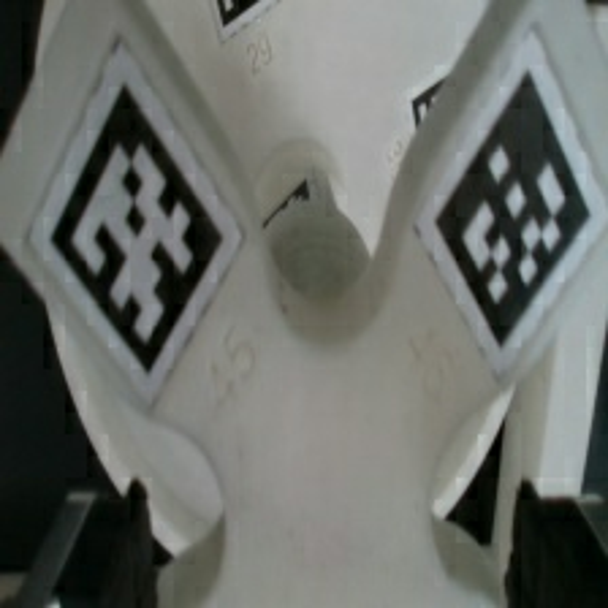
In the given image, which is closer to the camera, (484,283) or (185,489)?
(484,283)

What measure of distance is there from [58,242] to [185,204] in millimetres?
21

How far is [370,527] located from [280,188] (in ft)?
0.305

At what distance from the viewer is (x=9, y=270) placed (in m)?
0.181

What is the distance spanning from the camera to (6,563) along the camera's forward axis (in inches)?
8.24

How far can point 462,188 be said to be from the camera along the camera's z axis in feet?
0.232

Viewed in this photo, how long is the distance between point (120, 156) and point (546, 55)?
67mm

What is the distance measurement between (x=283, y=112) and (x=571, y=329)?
12.4cm

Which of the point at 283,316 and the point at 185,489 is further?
the point at 185,489

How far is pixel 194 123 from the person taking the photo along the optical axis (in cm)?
6.8

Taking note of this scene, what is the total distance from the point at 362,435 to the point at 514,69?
43 millimetres

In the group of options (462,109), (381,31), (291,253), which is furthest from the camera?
(381,31)

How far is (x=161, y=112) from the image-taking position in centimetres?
6.7

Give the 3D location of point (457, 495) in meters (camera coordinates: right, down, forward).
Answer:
(0.068, 0.051, 0.198)

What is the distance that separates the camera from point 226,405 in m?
0.077

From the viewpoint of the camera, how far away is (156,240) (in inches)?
2.80

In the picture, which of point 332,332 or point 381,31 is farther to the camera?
point 381,31

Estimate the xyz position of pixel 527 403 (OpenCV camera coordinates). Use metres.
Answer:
(0.097, 0.026, 0.190)

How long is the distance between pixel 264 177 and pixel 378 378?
10.1 cm

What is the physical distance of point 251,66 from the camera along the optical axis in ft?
0.523

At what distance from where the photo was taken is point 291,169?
165 mm

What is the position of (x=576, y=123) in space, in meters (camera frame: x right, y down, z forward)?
(0.043, -0.016, 0.069)

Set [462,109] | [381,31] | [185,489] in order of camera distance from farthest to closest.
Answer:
[185,489], [381,31], [462,109]
